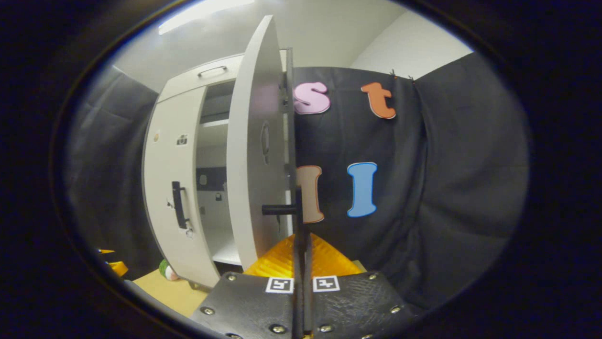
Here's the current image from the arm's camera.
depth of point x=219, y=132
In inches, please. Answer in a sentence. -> The distance between the camera and point x=219, y=132 comes out to 16 in.
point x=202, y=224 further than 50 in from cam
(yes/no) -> no
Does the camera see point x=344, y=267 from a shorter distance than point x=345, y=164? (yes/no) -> yes
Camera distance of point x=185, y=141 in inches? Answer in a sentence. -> From where the picture was taken, point x=185, y=141 is about 12 in away.
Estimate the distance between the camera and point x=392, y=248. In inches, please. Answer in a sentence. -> The distance between the camera and point x=392, y=248 comes out to 27 in.
